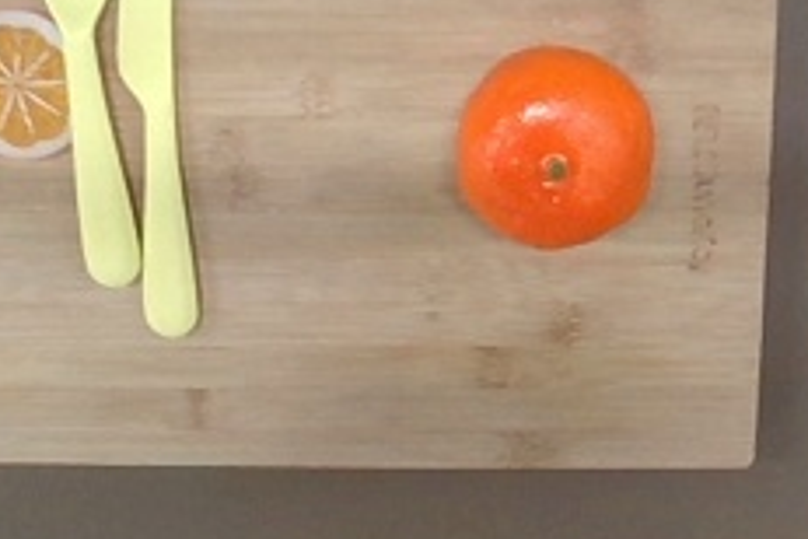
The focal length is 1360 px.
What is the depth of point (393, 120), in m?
0.533
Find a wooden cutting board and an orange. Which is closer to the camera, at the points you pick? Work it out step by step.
Wooden cutting board: at (372, 330), depth ≈ 55.4 cm
Orange: at (561, 134), depth ≈ 47.8 cm
Depths: 47.8 < 55.4
Closer: orange
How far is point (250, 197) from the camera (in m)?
0.539
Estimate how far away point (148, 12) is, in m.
0.518
